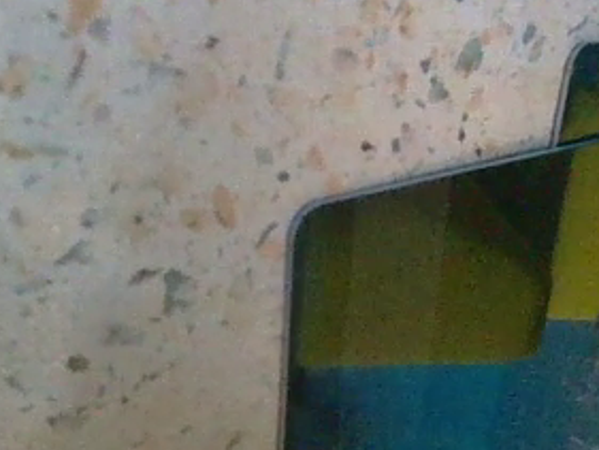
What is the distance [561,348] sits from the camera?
0.365ft

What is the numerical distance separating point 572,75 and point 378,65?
3.1 cm

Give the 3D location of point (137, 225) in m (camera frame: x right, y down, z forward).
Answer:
(-0.012, 0.000, 0.061)

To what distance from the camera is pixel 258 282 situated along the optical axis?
0.231 ft

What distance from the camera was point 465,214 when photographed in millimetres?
87

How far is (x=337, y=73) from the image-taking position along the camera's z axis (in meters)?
0.069

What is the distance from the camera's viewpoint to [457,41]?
0.078 meters

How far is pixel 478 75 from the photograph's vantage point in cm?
8.1

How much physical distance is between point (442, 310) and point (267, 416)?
0.080 feet

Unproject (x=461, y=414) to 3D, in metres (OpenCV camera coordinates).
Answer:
(0.020, 0.023, 0.099)

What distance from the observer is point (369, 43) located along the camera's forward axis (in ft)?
0.232

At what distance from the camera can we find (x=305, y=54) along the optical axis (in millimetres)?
66

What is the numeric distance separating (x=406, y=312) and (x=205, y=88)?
0.116 feet

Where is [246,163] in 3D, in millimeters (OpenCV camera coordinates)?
(-4, -5, 66)

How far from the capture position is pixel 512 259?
9.6 centimetres

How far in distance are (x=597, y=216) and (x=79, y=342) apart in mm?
72
